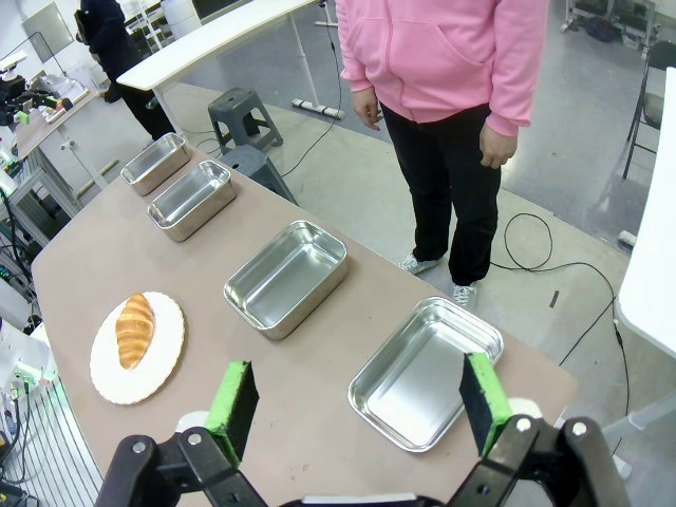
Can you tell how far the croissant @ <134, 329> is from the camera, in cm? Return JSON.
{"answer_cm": 58.6}
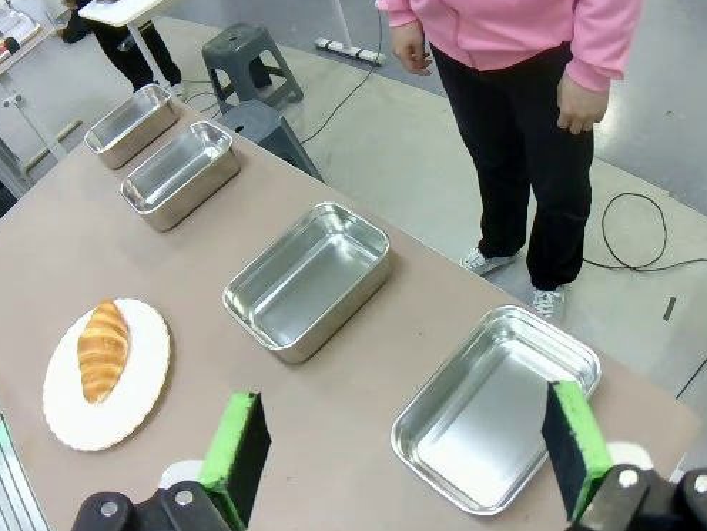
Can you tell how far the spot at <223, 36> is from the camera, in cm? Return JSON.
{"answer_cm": 226.4}
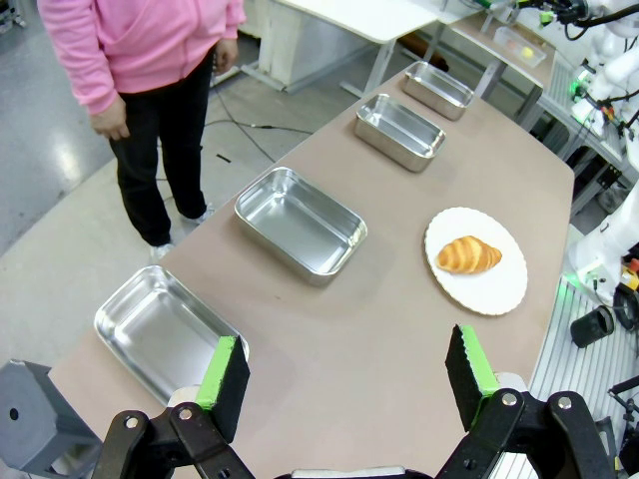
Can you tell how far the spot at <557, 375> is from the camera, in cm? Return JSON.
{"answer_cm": 69.4}
